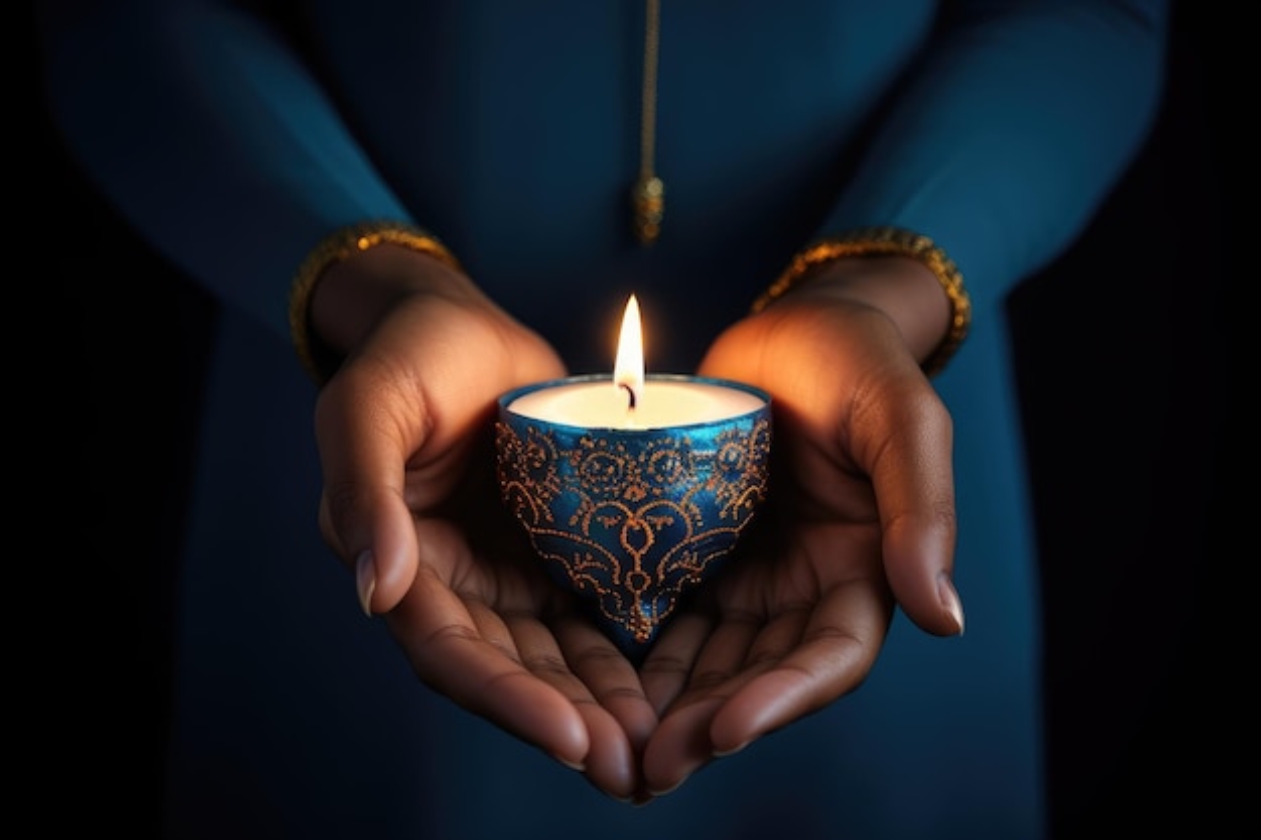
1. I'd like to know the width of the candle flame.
0.007 meters
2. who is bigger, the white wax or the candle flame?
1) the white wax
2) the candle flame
1
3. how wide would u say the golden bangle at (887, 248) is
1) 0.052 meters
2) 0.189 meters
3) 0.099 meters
1
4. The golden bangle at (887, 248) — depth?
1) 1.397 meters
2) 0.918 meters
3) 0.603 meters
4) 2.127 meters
3
